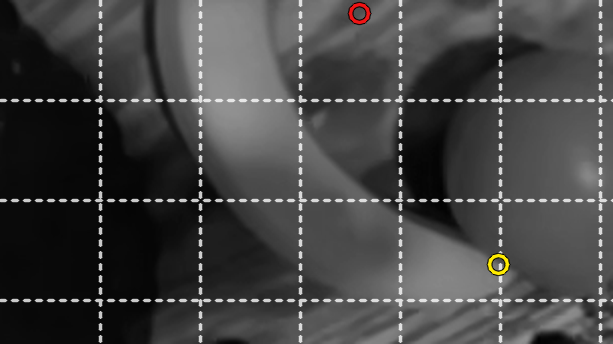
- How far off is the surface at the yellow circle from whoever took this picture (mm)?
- I'd estimate 245 mm.
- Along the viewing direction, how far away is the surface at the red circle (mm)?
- Somewhere near 250 mm.
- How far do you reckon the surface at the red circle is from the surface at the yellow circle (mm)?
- Looks like 93 mm.
